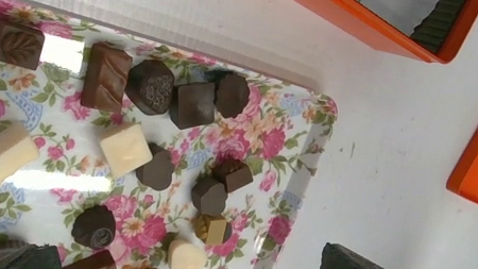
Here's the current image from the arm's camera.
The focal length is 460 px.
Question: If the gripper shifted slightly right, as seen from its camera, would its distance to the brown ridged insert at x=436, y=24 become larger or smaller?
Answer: smaller

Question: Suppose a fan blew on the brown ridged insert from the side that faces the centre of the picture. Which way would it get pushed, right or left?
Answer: right

